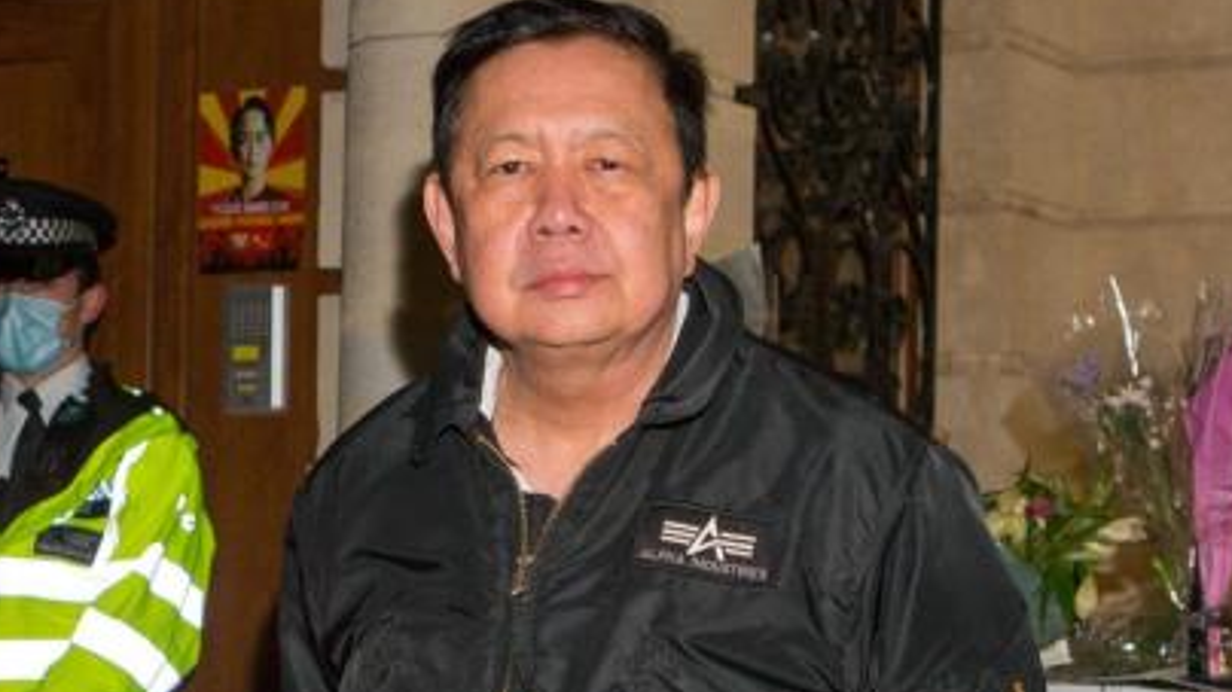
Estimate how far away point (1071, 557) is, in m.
4.559
